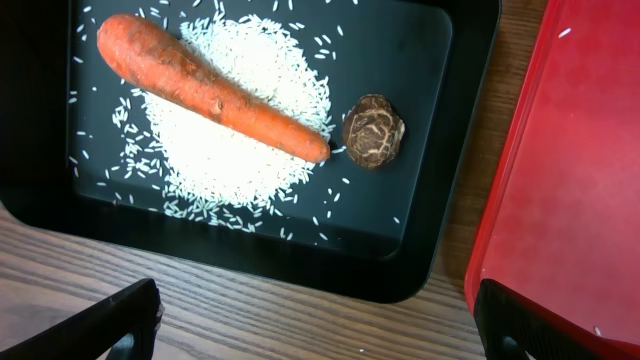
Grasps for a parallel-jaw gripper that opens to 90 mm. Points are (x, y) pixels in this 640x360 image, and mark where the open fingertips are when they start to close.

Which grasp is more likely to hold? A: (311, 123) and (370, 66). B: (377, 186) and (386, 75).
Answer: B

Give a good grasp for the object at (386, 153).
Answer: [[335, 165], [407, 96]]

